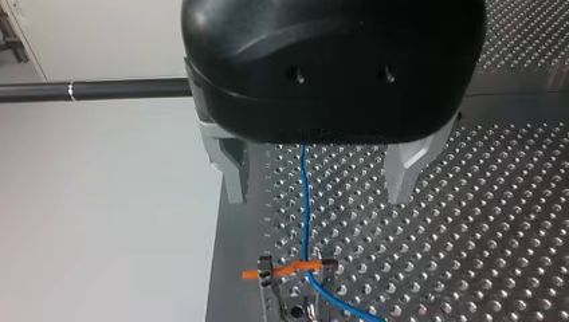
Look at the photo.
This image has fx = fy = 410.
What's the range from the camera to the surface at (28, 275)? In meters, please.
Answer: 0.376 m
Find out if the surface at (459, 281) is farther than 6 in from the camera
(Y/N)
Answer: Y
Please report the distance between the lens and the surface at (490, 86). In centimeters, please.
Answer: 55.6 cm
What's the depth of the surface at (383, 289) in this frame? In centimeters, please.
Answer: 34.1 cm
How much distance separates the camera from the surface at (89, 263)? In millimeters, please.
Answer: 383 mm
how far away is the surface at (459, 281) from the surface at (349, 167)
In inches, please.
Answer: 6.4 in
